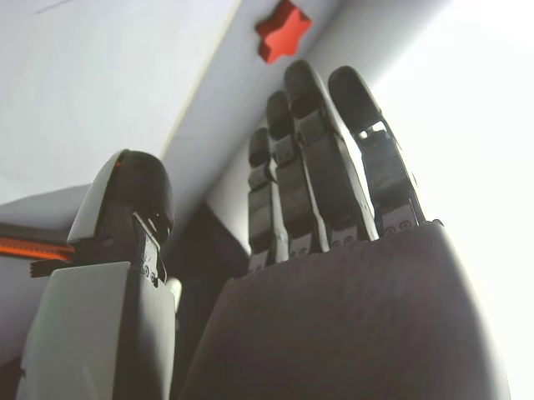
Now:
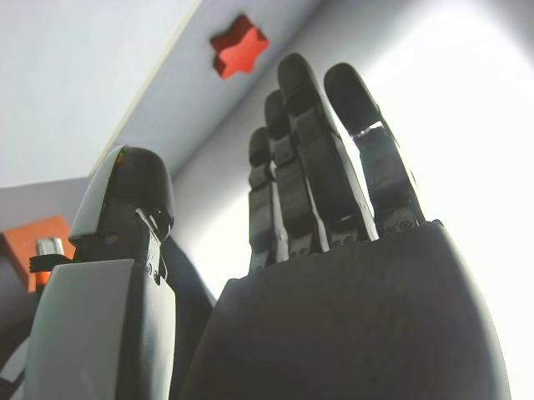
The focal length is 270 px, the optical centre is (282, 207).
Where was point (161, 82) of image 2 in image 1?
[212, 73]
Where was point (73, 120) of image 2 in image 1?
[140, 116]
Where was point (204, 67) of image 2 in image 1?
[250, 54]
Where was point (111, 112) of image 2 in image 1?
[171, 106]
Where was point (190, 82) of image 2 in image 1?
[238, 72]
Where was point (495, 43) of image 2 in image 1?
out of view
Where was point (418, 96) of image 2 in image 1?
[474, 58]
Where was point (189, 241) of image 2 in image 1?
[242, 228]
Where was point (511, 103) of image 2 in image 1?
out of view
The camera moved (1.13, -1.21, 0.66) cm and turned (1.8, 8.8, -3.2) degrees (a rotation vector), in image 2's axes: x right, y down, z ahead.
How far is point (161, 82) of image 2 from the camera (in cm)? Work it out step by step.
Same point in image 1: (212, 73)
Lens distortion: small
Without the rotation = (212, 73) rotated by (-1.8, -8.8, 3.2) degrees = (175, 72)
Disparity in x = 175 - 161 = 14 px
Pixels from centre = 175 - 282 = -107 px
Depth = (focal length × move right - pixels from centre × move ahead) / disparity = (270 × 1.13 - (-107) × 0.66) / 14 = (305.1 - (-70.62)) / 14 = 375.72 / 14 = 26.8 cm
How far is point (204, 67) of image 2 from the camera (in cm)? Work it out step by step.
Same point in image 1: (250, 54)
Lens distortion: small
Without the rotation = (250, 54) rotated by (-1.8, -8.8, 3.2) degrees = (216, 58)
Disparity in x = 216 - 204 = 12 px
Pixels from centre = 216 - 282 = -66 px
Depth = (focal length × move right - pixels from centre × move ahead) / disparity = (270 × 1.13 - (-66) × 0.66) / 12 = (305.1 - (-43.56)) / 12 = 348.66 / 12 = 29.1 cm
